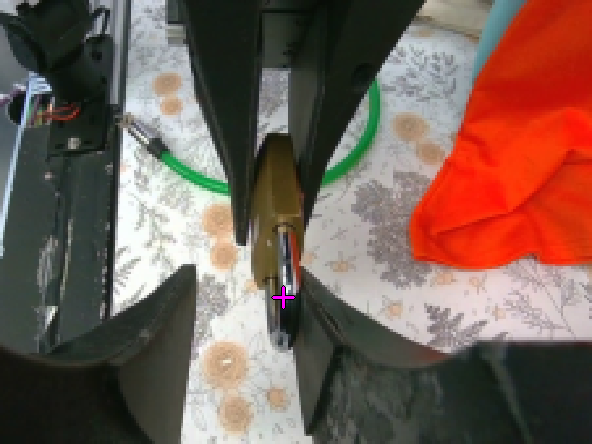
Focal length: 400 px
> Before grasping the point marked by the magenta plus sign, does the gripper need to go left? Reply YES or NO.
NO
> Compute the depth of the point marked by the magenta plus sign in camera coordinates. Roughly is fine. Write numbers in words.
twelve centimetres
